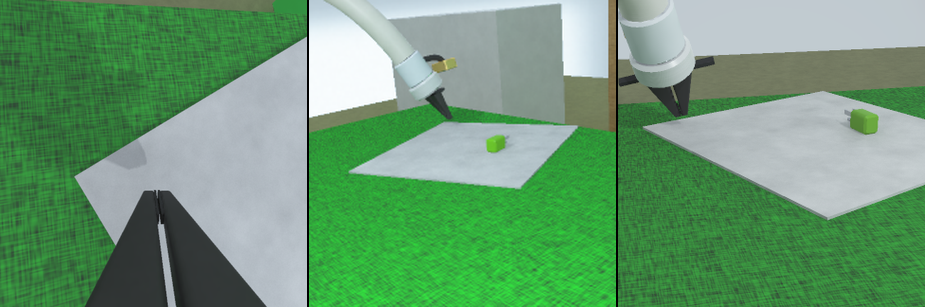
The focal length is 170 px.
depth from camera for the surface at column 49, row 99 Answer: 11.0 centimetres.
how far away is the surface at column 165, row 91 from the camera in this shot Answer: 13.7 centimetres.
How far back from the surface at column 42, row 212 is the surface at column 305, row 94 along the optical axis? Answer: 7.1 centimetres.
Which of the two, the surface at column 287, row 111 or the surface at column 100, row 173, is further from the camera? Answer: The surface at column 287, row 111.
